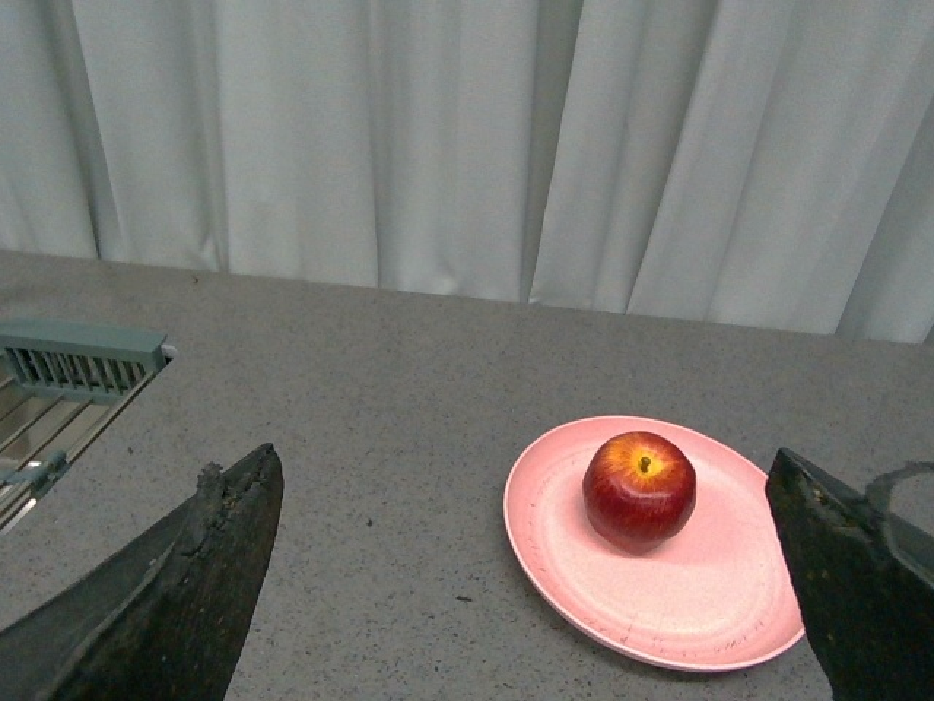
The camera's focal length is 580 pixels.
1. i want the salmon-pink plate at column 702, row 605 where the apple at column 639, row 481 is. how far left/right, up/down and forward/back in camera terms?
Options: right: 4.3 centimetres, up: 8.5 centimetres and forward: 0.2 centimetres | right: 4.3 centimetres, down: 8.5 centimetres and forward: 0.2 centimetres | left: 4.3 centimetres, down: 8.5 centimetres and forward: 0.2 centimetres | left: 4.3 centimetres, up: 8.5 centimetres and forward: 0.2 centimetres
left: 4.3 centimetres, up: 8.5 centimetres and forward: 0.2 centimetres
2. With fingers that open to 5 centimetres, is the apple at column 639, row 481 narrow enough for the gripper to close around it?
Options: No | Yes
No
